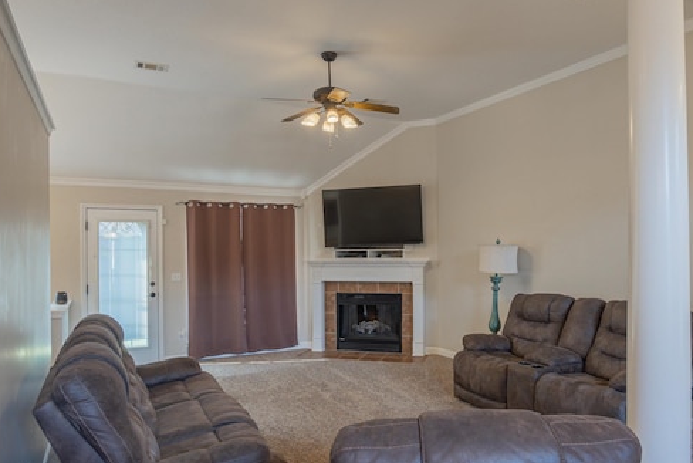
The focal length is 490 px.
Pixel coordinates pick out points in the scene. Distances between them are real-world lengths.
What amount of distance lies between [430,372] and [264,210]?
3381mm

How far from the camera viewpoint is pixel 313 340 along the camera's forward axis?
7.11 m

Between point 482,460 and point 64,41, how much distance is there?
4.27 metres

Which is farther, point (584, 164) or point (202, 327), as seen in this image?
point (202, 327)

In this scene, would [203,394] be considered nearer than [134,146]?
Yes

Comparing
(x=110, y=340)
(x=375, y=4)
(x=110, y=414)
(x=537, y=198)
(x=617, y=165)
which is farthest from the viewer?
(x=537, y=198)

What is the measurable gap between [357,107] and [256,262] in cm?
367

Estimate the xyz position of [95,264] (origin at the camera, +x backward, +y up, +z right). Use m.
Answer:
(-6.46, -0.43, -3.16)

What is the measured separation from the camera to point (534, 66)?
4.59 metres

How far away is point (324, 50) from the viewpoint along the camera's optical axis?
4.18 meters

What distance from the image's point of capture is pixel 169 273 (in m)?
6.79

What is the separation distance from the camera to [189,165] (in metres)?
6.51

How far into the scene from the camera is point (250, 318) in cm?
704

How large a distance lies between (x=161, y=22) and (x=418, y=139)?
3.68 meters

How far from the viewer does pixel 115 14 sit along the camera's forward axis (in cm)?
357

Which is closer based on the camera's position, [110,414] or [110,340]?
[110,414]

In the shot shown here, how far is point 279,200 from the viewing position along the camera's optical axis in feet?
24.7

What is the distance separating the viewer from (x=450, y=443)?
1.23 m

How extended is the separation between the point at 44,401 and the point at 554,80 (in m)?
4.85

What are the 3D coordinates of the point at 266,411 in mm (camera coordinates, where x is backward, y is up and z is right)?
(-4304, -1579, -699)

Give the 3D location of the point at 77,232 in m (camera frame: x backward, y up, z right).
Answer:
(-6.38, -0.02, -3.34)

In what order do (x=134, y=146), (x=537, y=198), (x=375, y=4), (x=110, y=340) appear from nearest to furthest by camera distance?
(x=110, y=340), (x=375, y=4), (x=537, y=198), (x=134, y=146)

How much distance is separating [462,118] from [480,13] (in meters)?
2.56
